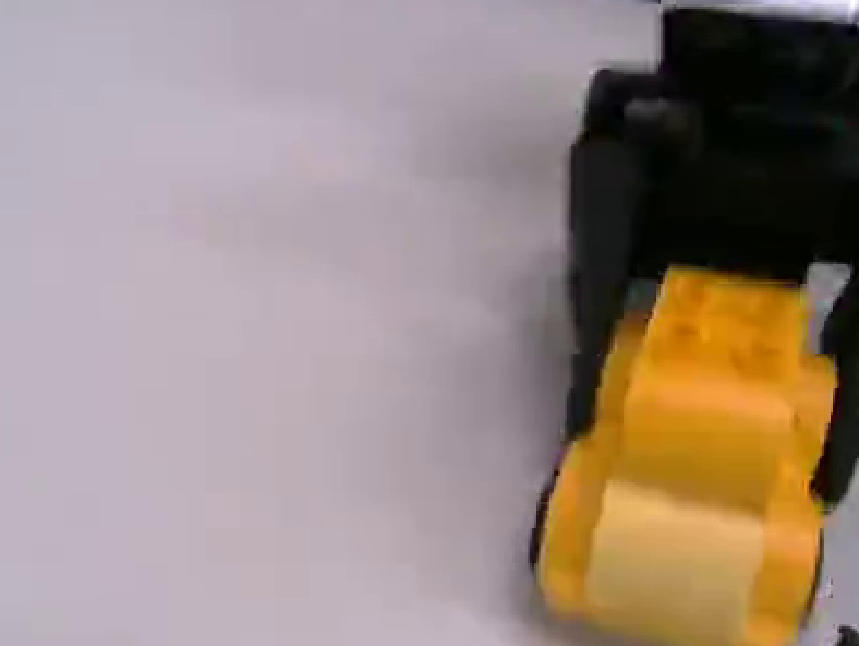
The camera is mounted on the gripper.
- From this photo, how wide is the yellow wheeled block at 681,520 (millimetres)? Digits only.
= 50
- Okay, and how long is the yellow wheeled block at 681,520 (millimetres)? Digits only.
= 86
- Distance of the yellow wheeled block at 681,520 from the lens (millimetres)? Digits only.
= 177
